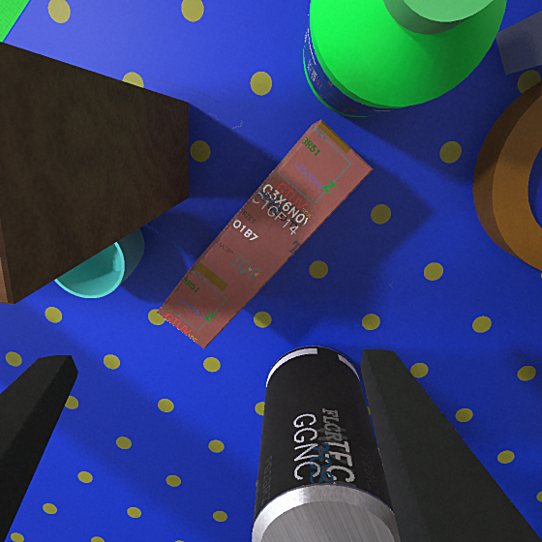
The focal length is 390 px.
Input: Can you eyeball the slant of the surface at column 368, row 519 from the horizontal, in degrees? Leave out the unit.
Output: 0
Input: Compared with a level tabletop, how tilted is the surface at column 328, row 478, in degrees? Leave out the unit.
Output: 89
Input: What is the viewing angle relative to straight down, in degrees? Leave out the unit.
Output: 19
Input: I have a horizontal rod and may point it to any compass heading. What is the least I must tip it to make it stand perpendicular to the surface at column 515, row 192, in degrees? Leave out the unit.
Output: 90
